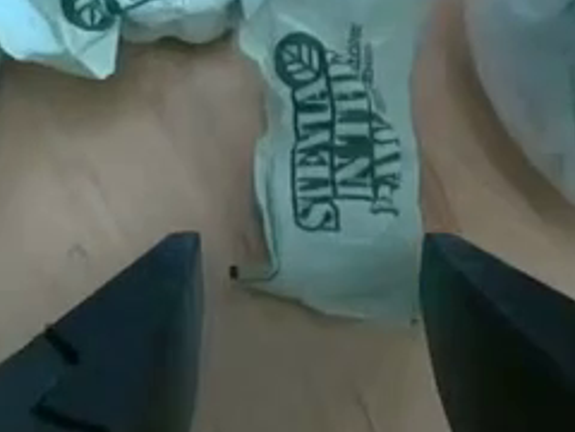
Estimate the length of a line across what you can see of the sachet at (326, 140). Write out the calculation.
Real size ≈ 2.4 cm
Edge pixels: (260, 138), (416, 144)
Apparent size = √((416 - 260)² + (144 - 138)²) = 156 px
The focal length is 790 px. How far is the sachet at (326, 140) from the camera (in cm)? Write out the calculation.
Distance from the camera = focal length · real size / apparent size = 790 · 2.4 / 156 = 12.2 cm
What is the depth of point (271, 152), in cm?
11.4
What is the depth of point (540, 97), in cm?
11.3
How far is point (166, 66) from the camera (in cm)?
12.1
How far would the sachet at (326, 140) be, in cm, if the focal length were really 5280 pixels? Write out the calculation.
Distance from the camera = focal length · real size / apparent size = 5280 · 2.4 / 156 = 81.2 cm
